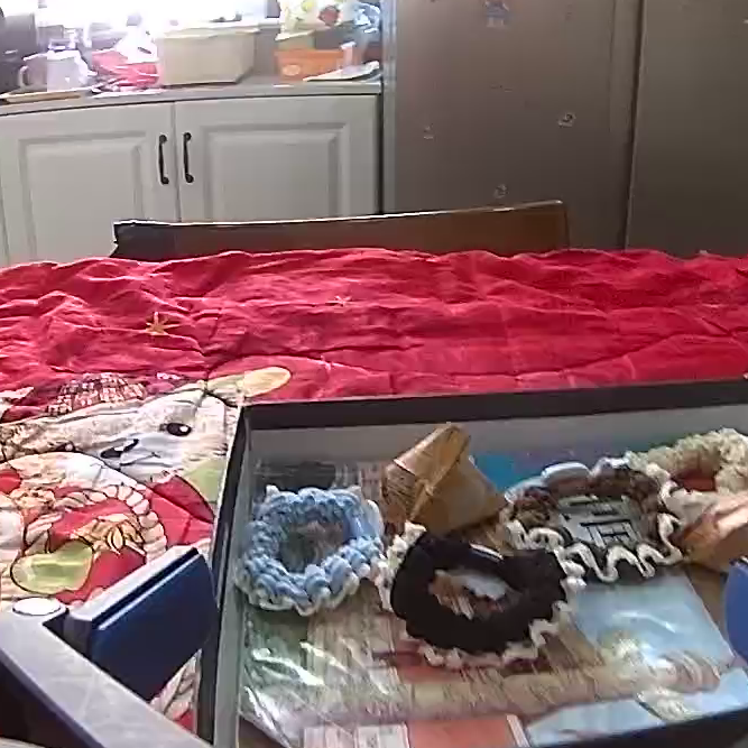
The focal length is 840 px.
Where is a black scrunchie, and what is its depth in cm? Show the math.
Location: (533, 576)
Endpoints: (392, 584), (552, 610)
Apparent size = √((552 - 392)² + (610 - 584)²) = 162 px
Actual size ≈ 5.8 cm
Depth = focal length × actual size / apparent size = 840 × 5.8 / 162 = 30.1 cm
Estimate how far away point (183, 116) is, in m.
1.709
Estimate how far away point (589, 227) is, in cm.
155.9
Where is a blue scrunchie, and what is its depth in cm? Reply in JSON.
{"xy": [328, 582], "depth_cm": 29.9}
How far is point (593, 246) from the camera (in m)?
1.569
